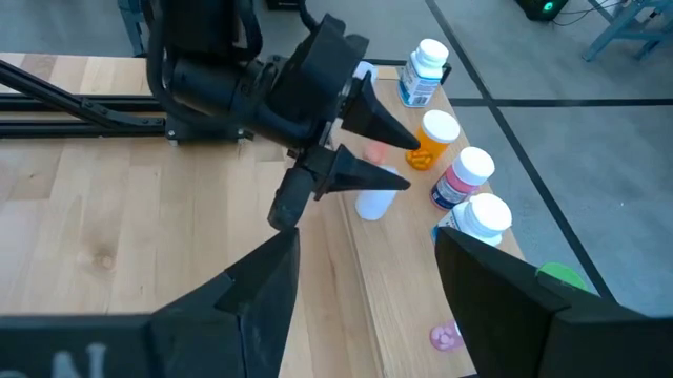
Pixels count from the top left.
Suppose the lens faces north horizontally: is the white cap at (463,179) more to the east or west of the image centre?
East

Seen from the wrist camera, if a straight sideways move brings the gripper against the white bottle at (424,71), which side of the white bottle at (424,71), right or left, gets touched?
Left

